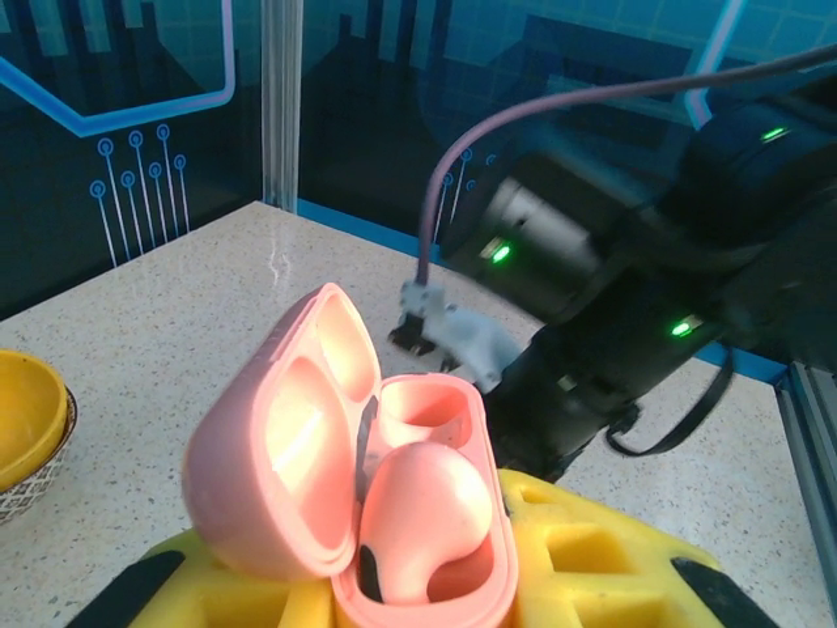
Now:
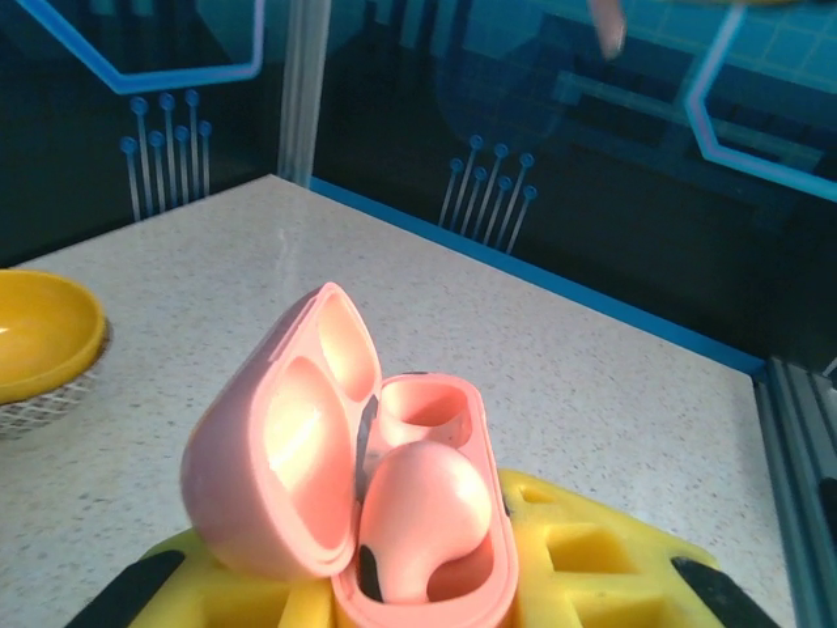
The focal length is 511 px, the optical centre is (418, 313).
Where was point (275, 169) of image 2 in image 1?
[259, 195]
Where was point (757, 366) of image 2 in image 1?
[779, 373]
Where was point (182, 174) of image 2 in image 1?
[159, 212]
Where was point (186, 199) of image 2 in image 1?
[166, 238]
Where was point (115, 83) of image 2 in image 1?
[77, 126]
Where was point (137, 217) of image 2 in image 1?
[115, 263]
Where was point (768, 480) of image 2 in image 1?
[802, 509]
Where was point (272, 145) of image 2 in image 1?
[254, 171]
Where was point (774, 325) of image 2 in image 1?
[795, 328]
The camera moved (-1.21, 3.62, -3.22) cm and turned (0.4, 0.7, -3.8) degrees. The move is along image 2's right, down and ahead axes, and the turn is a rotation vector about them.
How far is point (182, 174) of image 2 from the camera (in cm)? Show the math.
In image 1: (159, 212)
Lens distortion: small
Corrected for the turn = (159, 212) rotated by (-0.4, -0.7, 3.8) degrees = (159, 198)
Disparity in y = 198 - 174 = 24 px
Pixels from centre = 198 - 313 = -115 px
Depth = (focal length × move down - pixels from centre × move ahead) / disparity = (511 × 3.62 - (-115) × (-3.22)) / 24 = (1849.82 - 370.3) / 24 = 1479.52 / 24 = 61.6 cm
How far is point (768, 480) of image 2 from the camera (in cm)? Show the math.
In image 1: (802, 509)
Lens distortion: small
Corrected for the turn = (802, 509) rotated by (-0.4, -0.7, 3.8) degrees = (780, 536)
Disparity in y = 536 - 480 = 56 px
Pixels from centre = 536 - 313 = 223 px
Depth = (focal length × move down - pixels from centre × move ahead) / disparity = (511 × 3.62 - 223 × (-3.22)) / 56 = (1849.82 - (-718.06)) / 56 = 2567.88 / 56 = 45.9 cm
